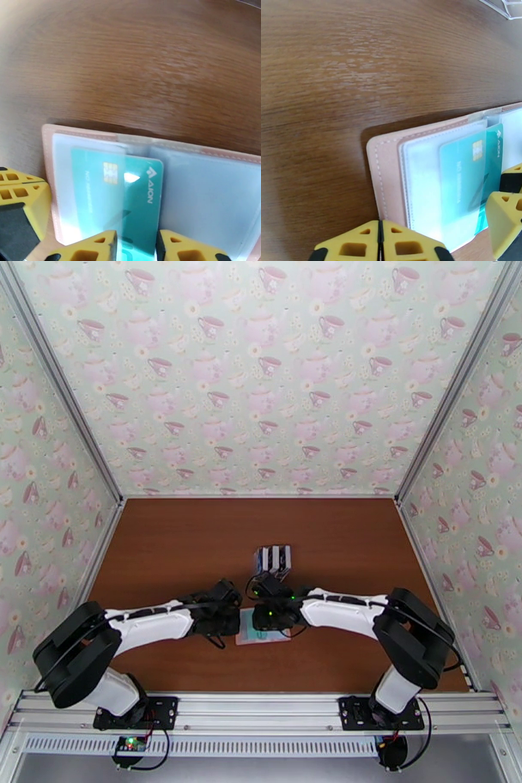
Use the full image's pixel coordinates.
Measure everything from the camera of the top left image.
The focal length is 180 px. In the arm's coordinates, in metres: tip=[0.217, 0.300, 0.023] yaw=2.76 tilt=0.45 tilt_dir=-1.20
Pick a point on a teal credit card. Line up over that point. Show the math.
Teal credit card: at (103, 193)
Where the gripper would land: (149, 228)
Gap right in the image ≈ -0.029 m
Gap up in the image ≈ 0.016 m
Image right, in the arm's axes = (cos(yaw), sin(yaw)) = (cos(2.76), sin(2.76)) = (-0.928, 0.372)
Image up, in the arm's axes = (-sin(yaw), cos(yaw)) = (-0.372, -0.928)
Move = gap right * image right + gap up * image up = -0.029 * (-0.928, 0.372) + 0.016 * (-0.372, -0.928) = (0.021, -0.026) m
New position = tip + move = (0.217, 0.300) + (0.021, -0.026) = (0.238, 0.274) m
Distance to move = sqrt(0.021^2 + (-0.026)^2) = 0.033 m
Lined up before the move (within 0.02 m)? 0.033 >= 0.02, so no
